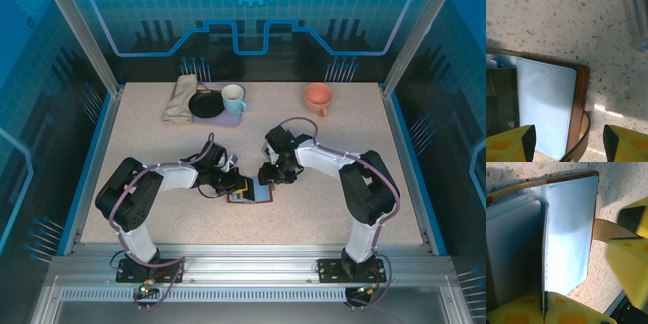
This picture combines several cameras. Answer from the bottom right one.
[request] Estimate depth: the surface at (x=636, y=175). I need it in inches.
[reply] 9 inches
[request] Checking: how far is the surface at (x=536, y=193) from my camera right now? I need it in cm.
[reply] 9 centimeters
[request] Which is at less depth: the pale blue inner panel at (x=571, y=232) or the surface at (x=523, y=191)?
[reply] the surface at (x=523, y=191)
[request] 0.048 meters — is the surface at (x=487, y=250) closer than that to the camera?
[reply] no
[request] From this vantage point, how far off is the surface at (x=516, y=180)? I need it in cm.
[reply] 8 centimeters
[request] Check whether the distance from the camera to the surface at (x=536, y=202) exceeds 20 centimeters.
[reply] no
